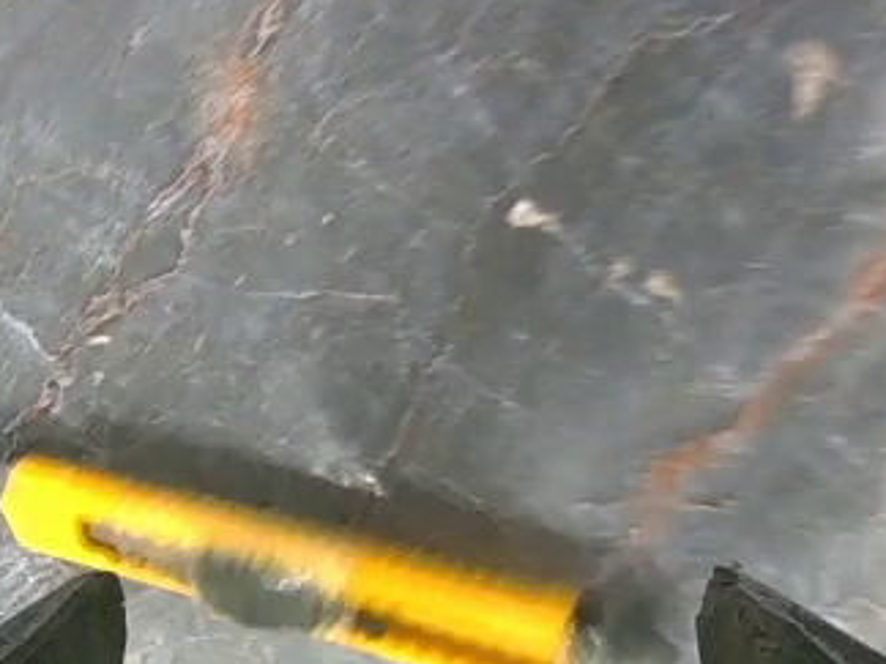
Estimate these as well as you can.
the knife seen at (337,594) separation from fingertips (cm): 4
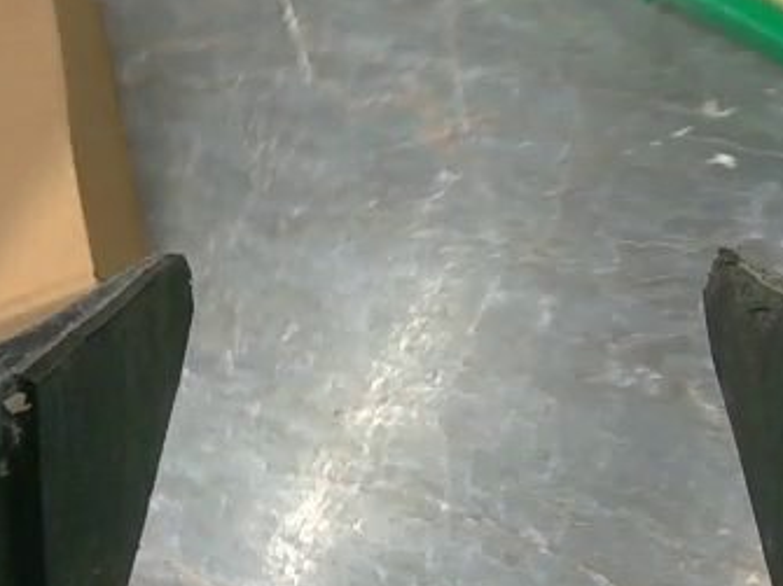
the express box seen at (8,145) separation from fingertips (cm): 37
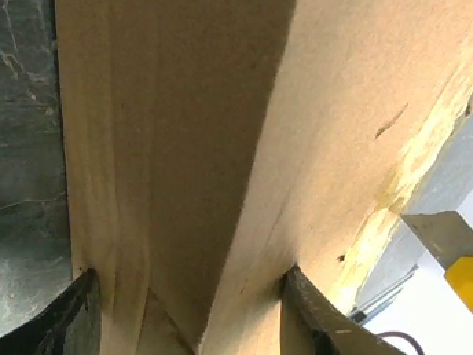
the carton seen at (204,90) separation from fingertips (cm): 8
